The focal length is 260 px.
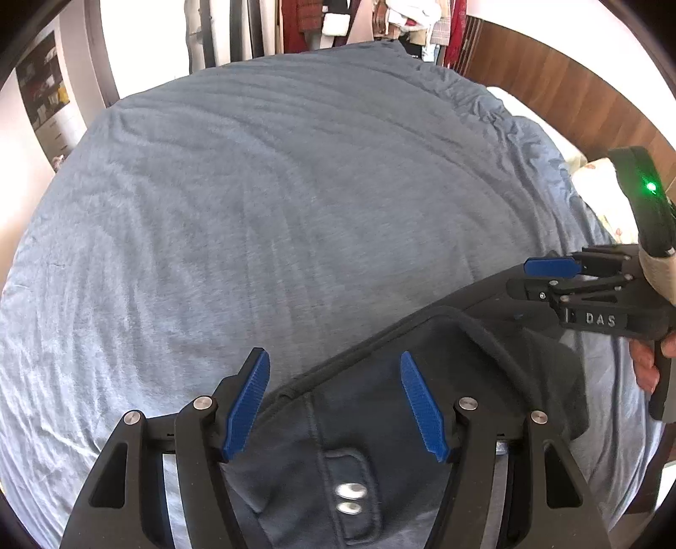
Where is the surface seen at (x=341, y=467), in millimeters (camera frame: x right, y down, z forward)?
(5, 142, 168)

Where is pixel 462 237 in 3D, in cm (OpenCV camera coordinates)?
(17.9, -6.9, 33.0)

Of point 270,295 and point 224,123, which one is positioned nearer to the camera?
point 270,295

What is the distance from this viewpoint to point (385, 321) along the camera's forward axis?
0.262 metres

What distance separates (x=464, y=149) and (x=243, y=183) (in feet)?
1.494

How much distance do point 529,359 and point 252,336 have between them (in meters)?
0.285

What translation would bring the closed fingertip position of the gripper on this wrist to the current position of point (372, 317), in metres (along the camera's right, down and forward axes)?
(0.038, -0.003, 0.132)

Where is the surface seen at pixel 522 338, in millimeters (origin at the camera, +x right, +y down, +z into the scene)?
(198, 55, 219)

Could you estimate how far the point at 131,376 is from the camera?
0.673 ft

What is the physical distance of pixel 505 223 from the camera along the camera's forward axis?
36.0 cm

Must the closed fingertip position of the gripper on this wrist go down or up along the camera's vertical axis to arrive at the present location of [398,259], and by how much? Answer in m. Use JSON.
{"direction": "up", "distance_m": 0.066}

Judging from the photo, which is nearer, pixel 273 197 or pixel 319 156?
pixel 273 197

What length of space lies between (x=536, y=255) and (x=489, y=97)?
629 millimetres

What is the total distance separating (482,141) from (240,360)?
26.66 inches

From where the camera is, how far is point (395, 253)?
0.304m

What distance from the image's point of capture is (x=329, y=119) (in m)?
0.462

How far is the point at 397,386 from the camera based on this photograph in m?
0.208

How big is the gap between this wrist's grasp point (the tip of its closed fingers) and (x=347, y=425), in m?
0.094

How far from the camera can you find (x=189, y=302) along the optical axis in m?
0.252

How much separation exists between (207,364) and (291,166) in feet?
1.004

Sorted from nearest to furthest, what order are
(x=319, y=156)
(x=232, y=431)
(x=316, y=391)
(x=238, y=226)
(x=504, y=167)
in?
(x=232, y=431)
(x=316, y=391)
(x=238, y=226)
(x=319, y=156)
(x=504, y=167)

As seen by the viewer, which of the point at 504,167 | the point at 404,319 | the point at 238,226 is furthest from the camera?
the point at 504,167

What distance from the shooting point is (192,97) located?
0.545 m

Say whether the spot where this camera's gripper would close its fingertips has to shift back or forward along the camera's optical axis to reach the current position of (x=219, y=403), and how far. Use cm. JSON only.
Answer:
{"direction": "back", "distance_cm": 5.6}

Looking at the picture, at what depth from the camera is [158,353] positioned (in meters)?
0.222

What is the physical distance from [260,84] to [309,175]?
518 millimetres

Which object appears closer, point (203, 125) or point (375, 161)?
point (375, 161)
